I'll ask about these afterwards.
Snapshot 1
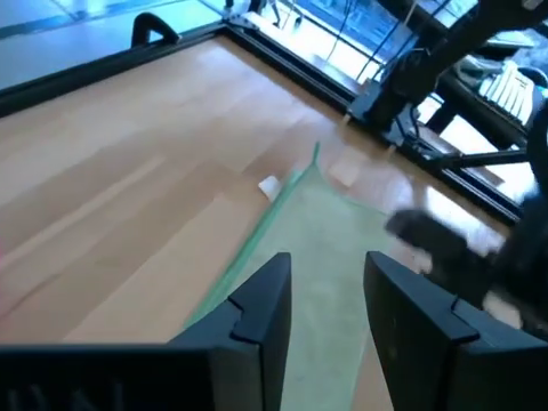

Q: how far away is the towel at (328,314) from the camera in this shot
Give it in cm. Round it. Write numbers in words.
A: Forty-three centimetres
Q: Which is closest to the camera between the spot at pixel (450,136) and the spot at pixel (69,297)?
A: The spot at pixel (69,297)
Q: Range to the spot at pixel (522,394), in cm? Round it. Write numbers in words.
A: Four centimetres
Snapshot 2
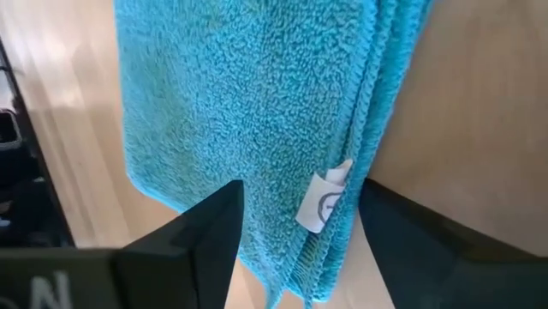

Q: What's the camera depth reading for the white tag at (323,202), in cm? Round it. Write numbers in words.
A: Nine centimetres
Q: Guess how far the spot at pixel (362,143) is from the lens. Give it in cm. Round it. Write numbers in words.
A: Eight centimetres
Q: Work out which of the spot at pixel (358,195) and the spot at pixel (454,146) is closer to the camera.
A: The spot at pixel (454,146)
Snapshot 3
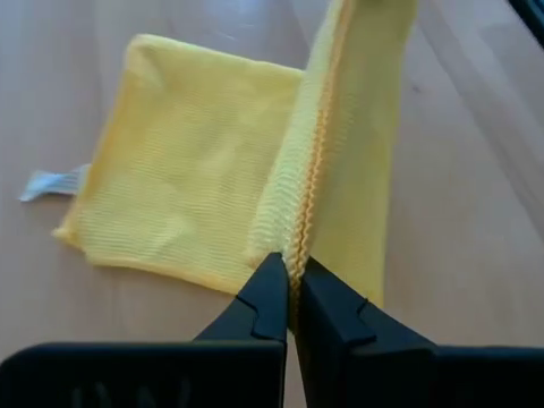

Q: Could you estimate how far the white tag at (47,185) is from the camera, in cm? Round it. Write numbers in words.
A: Twenty centimetres
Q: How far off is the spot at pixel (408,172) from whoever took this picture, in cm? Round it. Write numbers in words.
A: Twenty-two centimetres
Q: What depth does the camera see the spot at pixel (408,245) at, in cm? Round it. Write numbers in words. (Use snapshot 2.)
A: Seven centimetres
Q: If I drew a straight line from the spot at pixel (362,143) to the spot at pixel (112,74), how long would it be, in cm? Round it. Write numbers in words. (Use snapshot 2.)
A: Sixteen centimetres
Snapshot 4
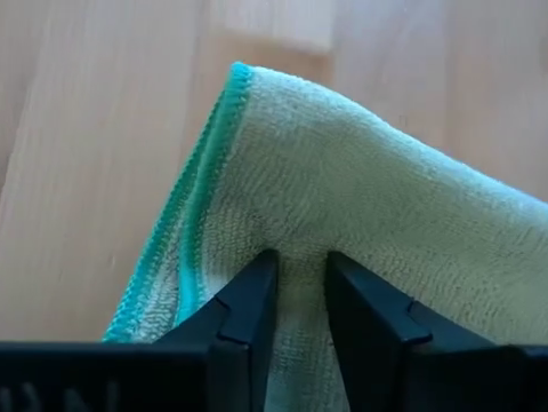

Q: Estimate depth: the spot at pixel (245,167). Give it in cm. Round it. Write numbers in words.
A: Ten centimetres
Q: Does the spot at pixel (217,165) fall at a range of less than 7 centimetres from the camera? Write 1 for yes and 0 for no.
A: 0
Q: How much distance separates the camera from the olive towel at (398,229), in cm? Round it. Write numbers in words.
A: Eleven centimetres
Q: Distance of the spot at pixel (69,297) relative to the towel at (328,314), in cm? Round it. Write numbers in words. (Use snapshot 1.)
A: Twenty-seven centimetres
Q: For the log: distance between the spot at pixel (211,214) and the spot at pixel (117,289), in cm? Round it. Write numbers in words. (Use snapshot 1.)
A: Fourteen centimetres
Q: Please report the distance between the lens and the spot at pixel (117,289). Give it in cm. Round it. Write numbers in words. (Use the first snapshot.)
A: Thirty-six centimetres
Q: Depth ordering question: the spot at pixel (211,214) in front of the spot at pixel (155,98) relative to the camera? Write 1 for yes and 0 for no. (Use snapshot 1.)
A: 1
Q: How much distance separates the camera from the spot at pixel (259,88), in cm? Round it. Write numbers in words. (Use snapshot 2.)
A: Ten centimetres
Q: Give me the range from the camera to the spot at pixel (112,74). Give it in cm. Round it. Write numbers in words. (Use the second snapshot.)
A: Seventeen centimetres
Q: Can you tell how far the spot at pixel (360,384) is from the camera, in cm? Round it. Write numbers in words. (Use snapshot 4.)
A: Eight centimetres
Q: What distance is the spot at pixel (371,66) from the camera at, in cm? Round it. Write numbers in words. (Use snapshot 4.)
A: Twelve centimetres
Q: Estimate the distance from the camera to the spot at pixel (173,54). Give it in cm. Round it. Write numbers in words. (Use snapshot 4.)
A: Eleven centimetres
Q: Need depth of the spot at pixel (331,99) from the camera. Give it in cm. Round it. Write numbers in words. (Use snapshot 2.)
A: Nine centimetres
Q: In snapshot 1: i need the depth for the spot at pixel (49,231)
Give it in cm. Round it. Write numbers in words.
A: Thirty-seven centimetres
